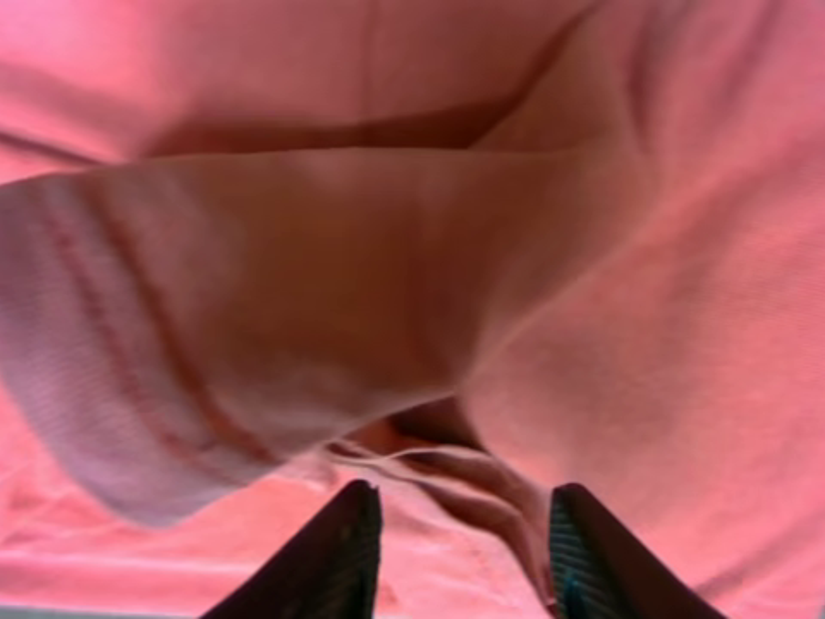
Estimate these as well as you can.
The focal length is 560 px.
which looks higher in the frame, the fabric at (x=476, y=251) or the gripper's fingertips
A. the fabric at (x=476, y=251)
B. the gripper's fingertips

A

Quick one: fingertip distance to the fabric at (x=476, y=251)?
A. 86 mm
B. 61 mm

B

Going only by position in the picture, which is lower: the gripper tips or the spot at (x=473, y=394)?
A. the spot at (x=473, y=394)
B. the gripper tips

B

